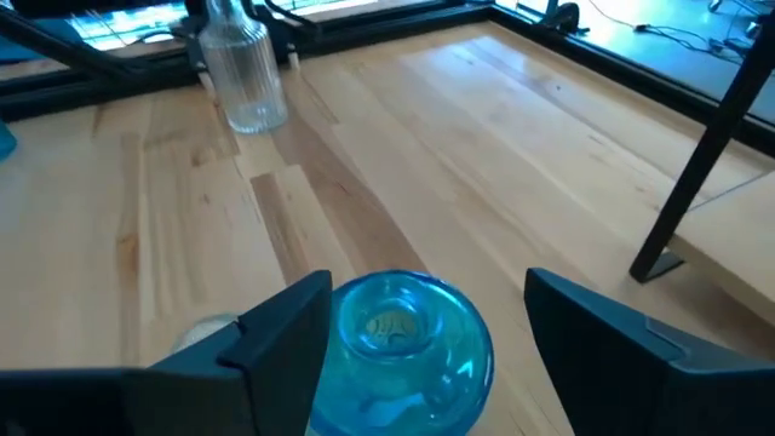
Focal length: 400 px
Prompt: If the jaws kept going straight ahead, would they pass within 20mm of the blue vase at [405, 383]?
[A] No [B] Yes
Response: A

